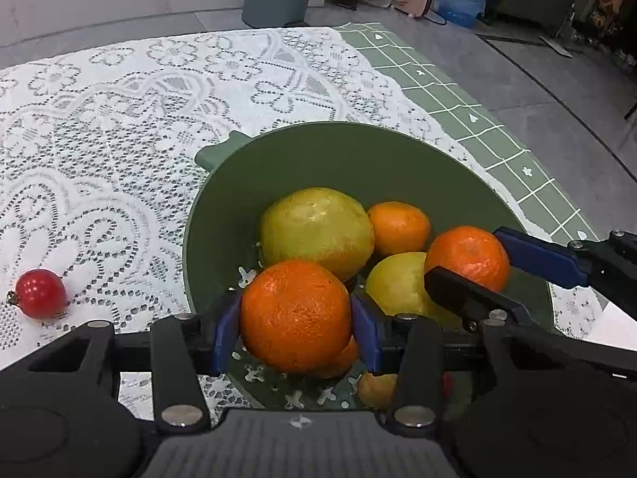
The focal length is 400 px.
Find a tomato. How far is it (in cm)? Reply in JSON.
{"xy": [39, 296], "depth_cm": 18.6}
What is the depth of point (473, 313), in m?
0.145
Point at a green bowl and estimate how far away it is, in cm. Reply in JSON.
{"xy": [372, 164], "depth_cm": 25.4}
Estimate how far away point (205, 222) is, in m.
0.184
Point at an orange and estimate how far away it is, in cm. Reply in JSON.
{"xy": [296, 310], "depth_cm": 13.3}
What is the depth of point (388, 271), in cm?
21.1
